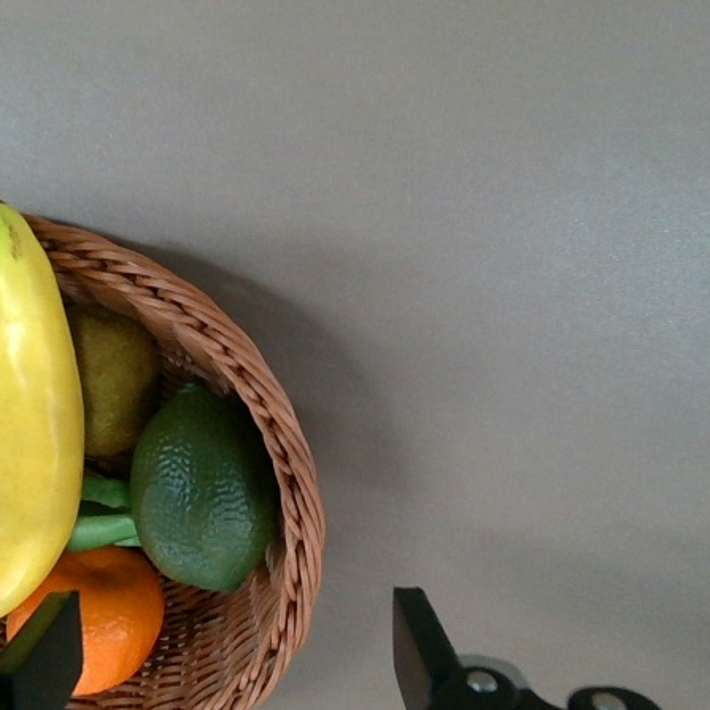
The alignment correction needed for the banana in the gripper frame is 87 mm to the left and 69 mm up.
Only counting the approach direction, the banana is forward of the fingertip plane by 76 mm.
